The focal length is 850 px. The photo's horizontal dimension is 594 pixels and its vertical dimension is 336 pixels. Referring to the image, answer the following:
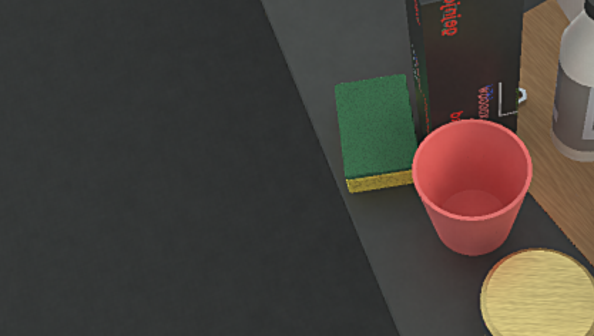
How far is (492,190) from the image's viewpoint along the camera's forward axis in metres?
0.672

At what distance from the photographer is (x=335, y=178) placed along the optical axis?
28.30 inches

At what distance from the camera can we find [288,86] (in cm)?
183.1

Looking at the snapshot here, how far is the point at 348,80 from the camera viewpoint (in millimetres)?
770

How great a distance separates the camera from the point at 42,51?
6.608 ft
